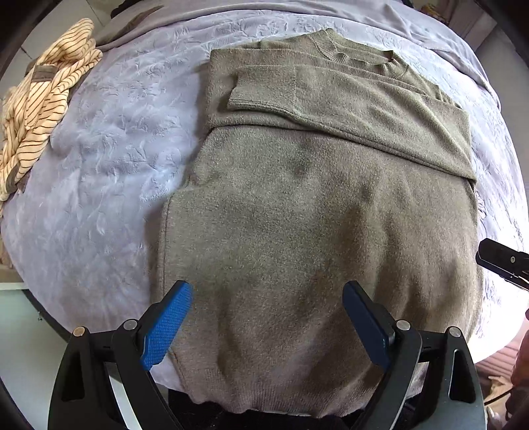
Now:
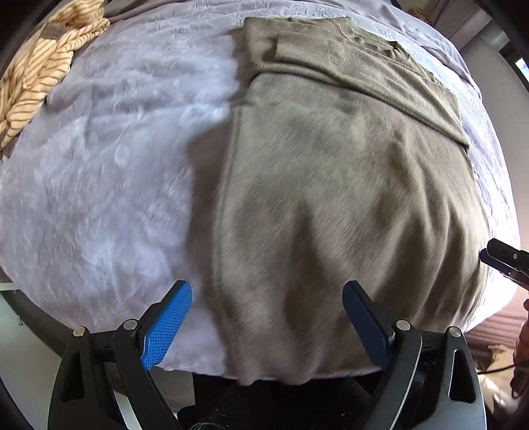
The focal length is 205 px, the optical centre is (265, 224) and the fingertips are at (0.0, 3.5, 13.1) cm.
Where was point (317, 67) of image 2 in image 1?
[275, 111]
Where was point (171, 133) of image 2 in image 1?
[134, 205]
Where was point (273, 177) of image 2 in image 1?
[205, 260]
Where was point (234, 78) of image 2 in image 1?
[193, 134]
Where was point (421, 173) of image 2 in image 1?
[383, 243]
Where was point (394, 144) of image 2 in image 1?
[355, 207]
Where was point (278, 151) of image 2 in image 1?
[208, 237]
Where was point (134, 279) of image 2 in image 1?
[118, 318]
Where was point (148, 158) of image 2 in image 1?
[119, 229]
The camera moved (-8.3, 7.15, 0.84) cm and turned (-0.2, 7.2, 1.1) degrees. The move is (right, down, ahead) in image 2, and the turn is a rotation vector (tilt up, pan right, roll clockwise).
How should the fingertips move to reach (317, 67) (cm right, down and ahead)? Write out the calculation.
Same point in image 1: (275, 111)
Lens distortion: too large to triangulate
Depth by eye ~ 19.8 cm
Right of the camera ~ 6.7 cm
Down from the camera ~ -20.0 cm
Offset = (right, down, depth) - fingertips = (6.7, -20.0, 19.8) - (0.0, 3.5, 13.1) = (6.7, -23.5, 6.7) cm
Between the fingers? no
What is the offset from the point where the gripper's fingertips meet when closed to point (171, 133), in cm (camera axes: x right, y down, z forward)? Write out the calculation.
Same point in image 1: (134, 205)
Lens distortion: too large to triangulate
Depth by eye ~ 17.3 cm
Right of the camera ~ -9.3 cm
Down from the camera ~ -9.1 cm
Offset = (right, down, depth) - fingertips = (-9.3, -9.1, 17.3) - (0.0, 3.5, 13.1) = (-9.3, -12.6, 4.2) cm
Between the fingers? no
